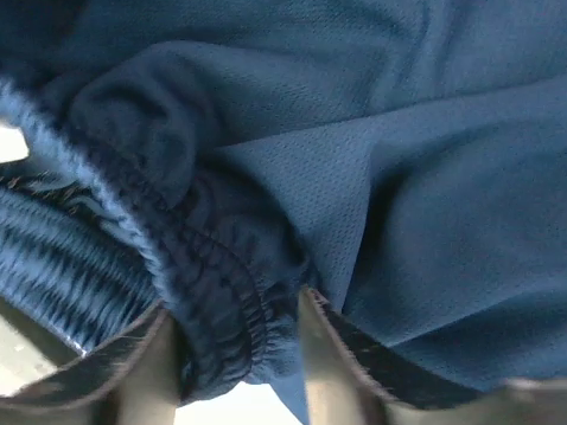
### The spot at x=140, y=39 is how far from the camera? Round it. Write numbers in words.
seventeen centimetres

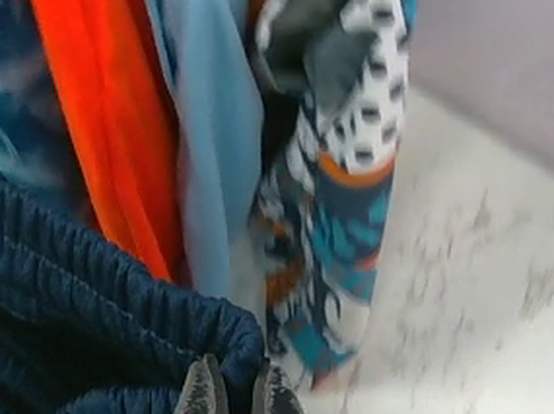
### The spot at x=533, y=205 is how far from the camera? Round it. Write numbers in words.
sixty-nine centimetres

